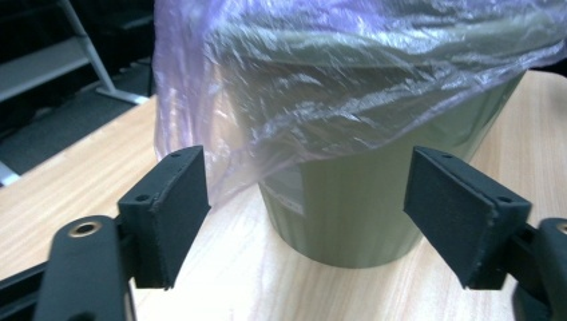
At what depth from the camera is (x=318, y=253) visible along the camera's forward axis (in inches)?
9.46

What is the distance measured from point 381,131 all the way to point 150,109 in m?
0.438

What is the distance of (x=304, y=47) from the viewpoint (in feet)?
0.361

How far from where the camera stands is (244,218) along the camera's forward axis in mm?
292

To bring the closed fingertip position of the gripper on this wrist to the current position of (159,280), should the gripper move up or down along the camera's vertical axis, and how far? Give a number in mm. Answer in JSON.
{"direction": "down", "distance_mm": 24}

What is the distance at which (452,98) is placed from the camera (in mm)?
127

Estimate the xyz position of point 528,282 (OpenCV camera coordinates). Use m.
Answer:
(0.055, 0.028, 0.065)

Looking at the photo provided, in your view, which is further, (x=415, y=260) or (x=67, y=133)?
(x=67, y=133)

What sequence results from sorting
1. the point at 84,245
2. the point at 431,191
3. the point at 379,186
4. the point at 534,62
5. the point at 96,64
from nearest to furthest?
the point at 84,245
the point at 431,191
the point at 534,62
the point at 379,186
the point at 96,64

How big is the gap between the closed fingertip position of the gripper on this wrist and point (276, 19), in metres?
0.067

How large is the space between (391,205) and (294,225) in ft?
0.261

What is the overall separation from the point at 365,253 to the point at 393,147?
0.356ft

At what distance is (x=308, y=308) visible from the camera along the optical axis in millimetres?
222

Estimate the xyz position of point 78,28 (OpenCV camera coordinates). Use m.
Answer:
(-1.195, -0.768, 1.680)

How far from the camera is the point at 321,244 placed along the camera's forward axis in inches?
8.99

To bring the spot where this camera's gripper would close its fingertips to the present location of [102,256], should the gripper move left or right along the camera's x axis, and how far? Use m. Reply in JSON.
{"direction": "left", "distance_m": 0.046}

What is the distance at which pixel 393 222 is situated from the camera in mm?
199

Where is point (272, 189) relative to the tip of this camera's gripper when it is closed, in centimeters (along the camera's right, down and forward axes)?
(-1.8, 1.5, 10.4)

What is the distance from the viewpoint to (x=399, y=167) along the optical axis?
162mm

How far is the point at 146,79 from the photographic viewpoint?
6.871ft

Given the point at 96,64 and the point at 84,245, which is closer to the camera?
the point at 84,245

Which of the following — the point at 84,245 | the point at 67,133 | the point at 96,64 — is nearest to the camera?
the point at 84,245

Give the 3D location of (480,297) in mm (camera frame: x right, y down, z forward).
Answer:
(151, 105, 218)

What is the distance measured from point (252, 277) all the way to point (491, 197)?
21.1 cm

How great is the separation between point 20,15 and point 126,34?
0.514m

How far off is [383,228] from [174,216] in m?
0.162
